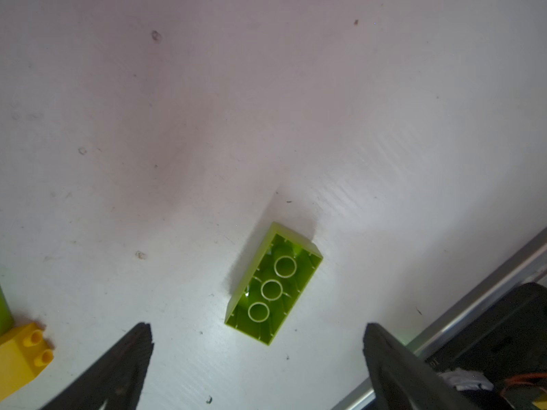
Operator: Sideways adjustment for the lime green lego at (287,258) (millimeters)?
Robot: 21 mm to the right.
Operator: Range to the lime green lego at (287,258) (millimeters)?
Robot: ~138 mm.
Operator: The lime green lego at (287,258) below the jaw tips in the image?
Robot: No.
